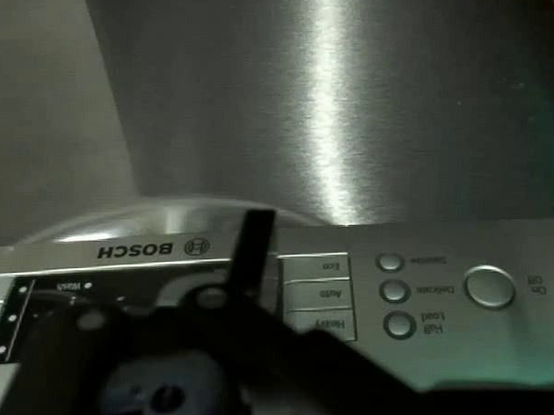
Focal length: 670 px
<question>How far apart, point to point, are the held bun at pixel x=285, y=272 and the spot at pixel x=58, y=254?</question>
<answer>No held bun in view, so I can't say.</answer>
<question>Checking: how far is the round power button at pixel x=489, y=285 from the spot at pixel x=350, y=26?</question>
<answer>32.7 cm</answer>
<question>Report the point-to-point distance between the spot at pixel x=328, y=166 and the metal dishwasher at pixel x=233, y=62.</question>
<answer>16.7 cm</answer>
